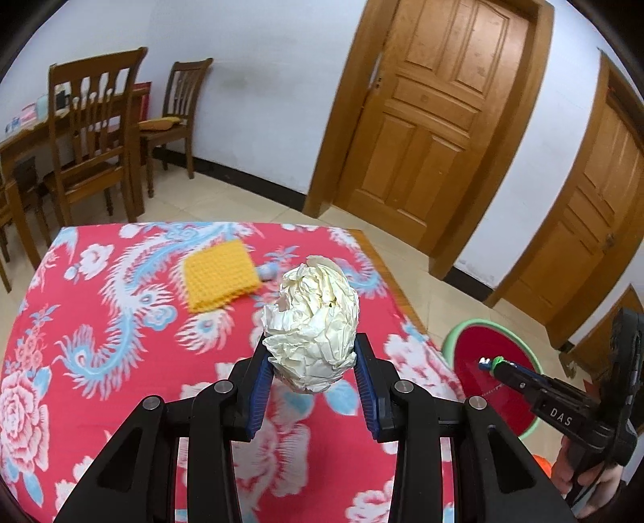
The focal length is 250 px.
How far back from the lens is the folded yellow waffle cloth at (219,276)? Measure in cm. 25.8 cm
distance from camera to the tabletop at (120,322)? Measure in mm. 202 mm
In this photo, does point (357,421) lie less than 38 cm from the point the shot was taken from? yes
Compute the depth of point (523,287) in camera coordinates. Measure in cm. 134.1 cm
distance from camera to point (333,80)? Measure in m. 1.014 m
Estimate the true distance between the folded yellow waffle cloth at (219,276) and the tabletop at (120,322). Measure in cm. 12.8 cm
